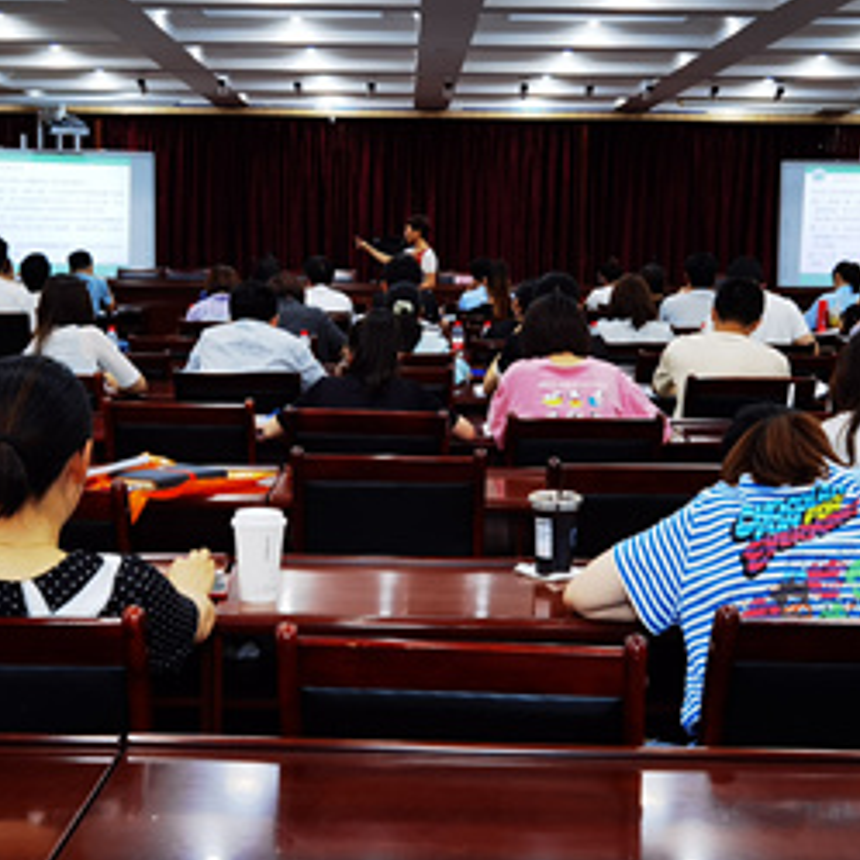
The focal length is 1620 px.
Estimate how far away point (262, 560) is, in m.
2.675
